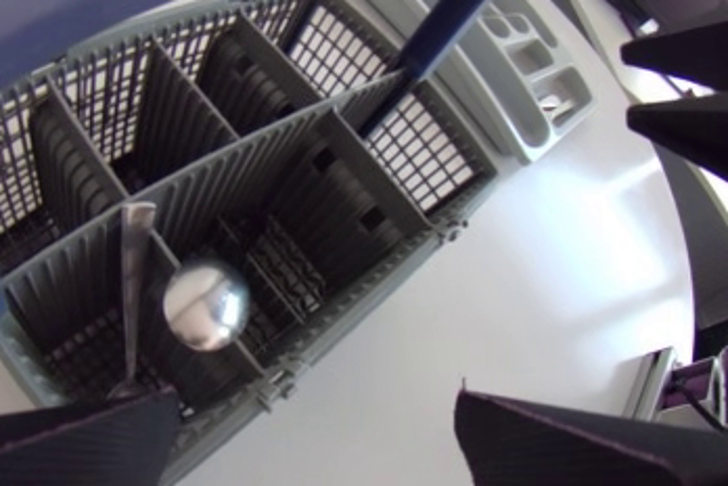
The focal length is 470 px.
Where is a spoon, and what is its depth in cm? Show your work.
Position in the image: (201, 304)
Opposite edges: (166, 286), (246, 326)
Apparent size = sqrt((246 - 166)^2 + (326 - 286)^2) = 89 px
Actual size ≈ 2.9 cm
Depth = focal length * actual size / apparent size = 470 * 2.9 / 89 = 15.3 cm
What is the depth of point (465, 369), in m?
0.325
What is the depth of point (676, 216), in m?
0.629
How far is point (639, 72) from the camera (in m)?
0.860
